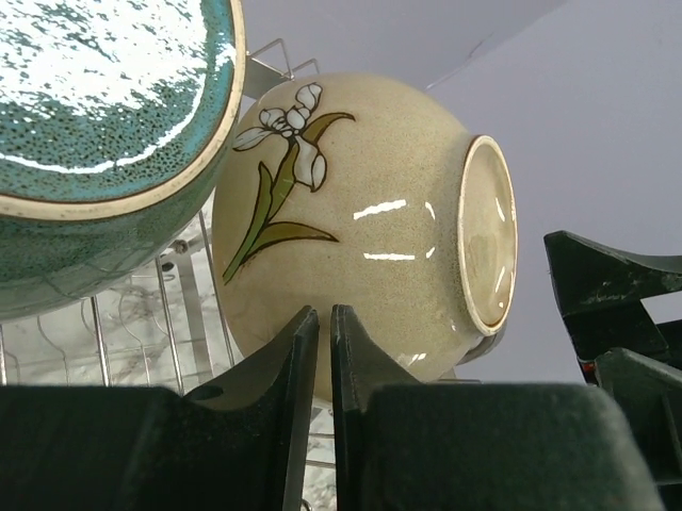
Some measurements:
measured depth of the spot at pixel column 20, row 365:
15.9in
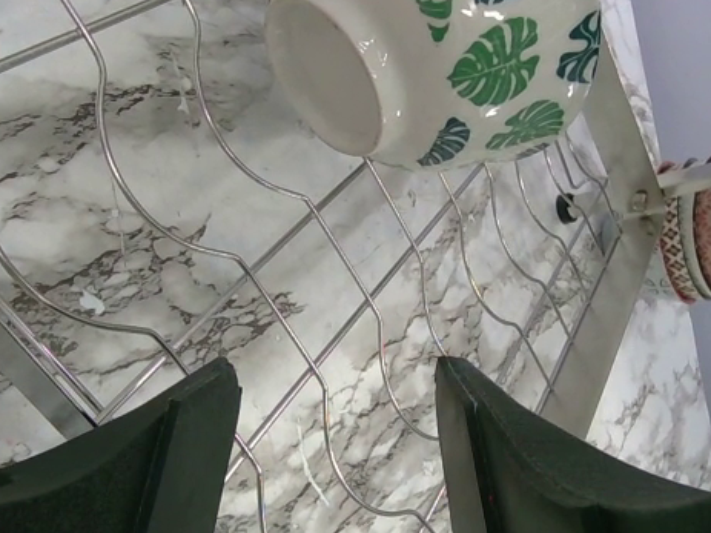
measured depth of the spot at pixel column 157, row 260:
8.7in
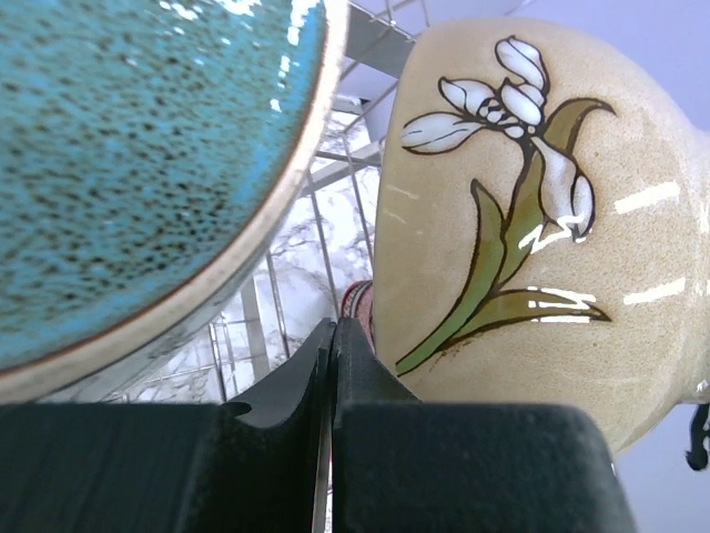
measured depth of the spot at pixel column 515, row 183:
4.5in
